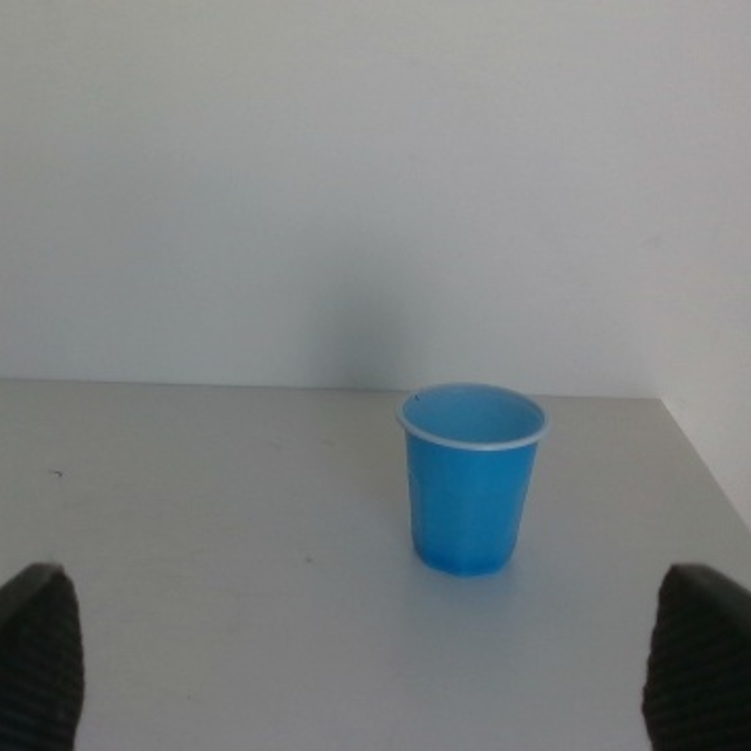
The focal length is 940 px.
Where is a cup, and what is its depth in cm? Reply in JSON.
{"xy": [470, 480], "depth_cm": 42.8}
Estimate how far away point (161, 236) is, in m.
0.635
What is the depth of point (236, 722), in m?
0.360
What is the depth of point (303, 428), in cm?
60.1
